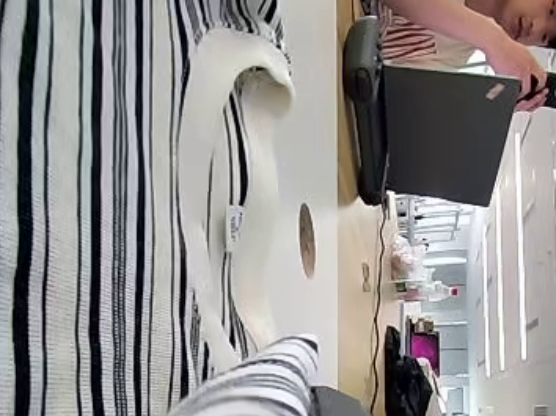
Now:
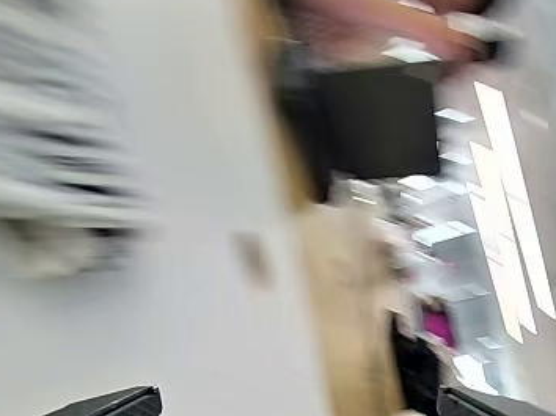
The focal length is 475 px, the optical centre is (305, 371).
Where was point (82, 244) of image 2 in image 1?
moved
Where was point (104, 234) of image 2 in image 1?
moved
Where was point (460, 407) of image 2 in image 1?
on the gripper
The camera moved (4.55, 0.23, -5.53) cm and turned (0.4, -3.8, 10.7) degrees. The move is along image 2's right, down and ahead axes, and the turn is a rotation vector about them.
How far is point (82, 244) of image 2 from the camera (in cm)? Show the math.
In image 1: it moved, so can't triangulate
Estimated depth ≈ 18.6 cm
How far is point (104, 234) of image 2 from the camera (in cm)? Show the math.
In image 1: it moved, so can't triangulate
Estimated depth ≈ 19.8 cm
